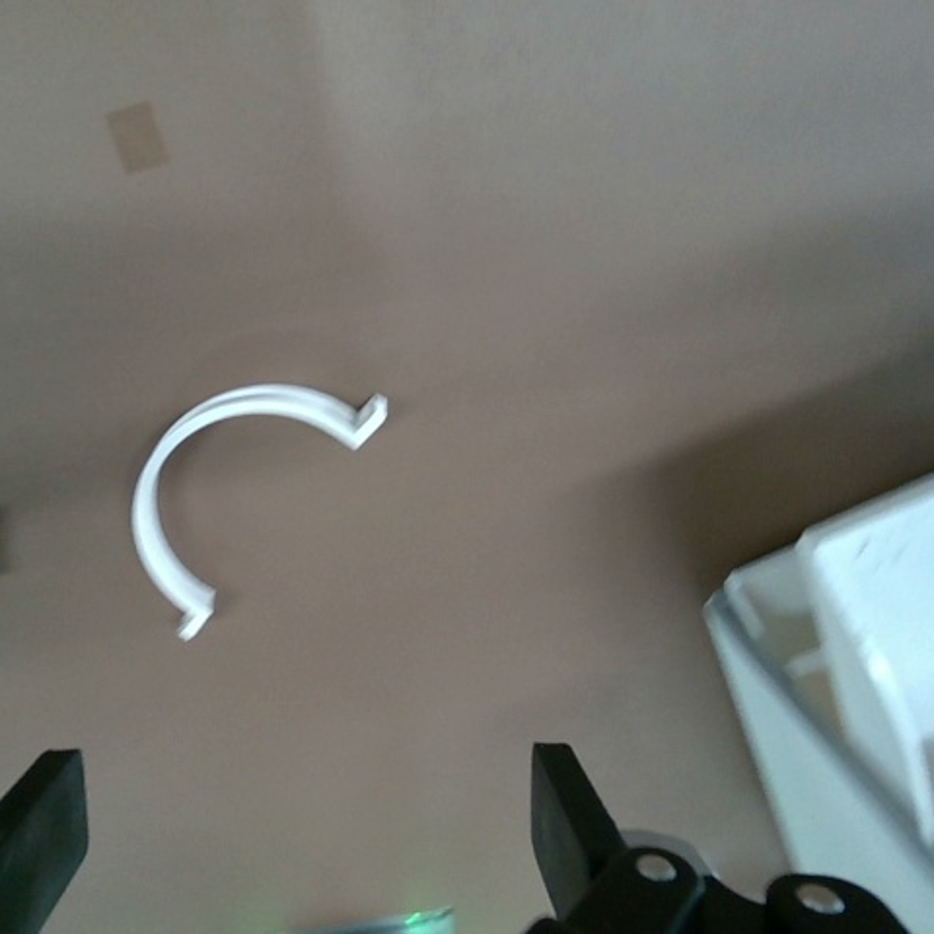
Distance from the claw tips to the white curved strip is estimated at 30 cm.
